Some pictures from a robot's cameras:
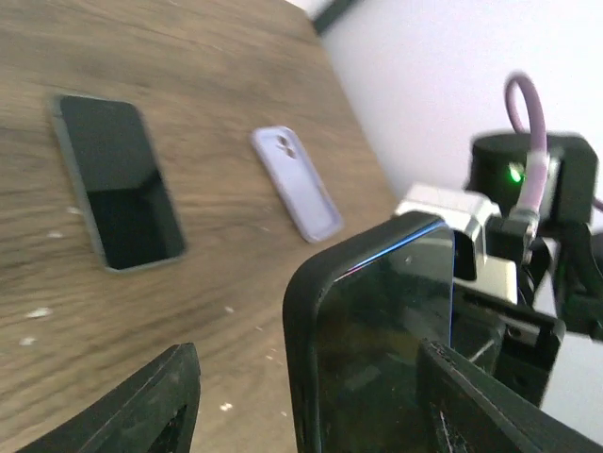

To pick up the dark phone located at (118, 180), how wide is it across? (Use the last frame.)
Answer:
~0.072 m.
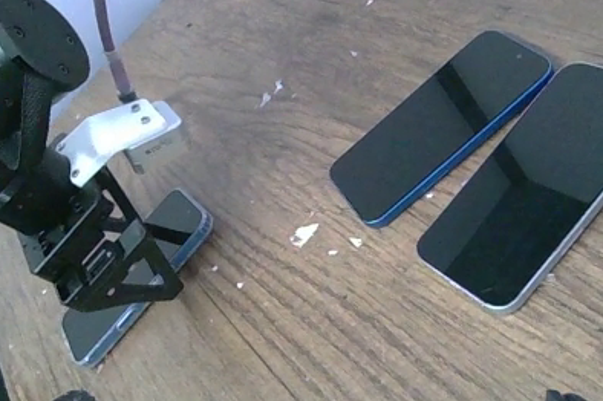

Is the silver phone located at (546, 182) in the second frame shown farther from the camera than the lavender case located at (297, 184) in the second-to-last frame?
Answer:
No.
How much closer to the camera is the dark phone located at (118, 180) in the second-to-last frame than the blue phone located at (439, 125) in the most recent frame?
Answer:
0.086 m.
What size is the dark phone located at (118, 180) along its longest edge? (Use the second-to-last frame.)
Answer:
~0.147 m.
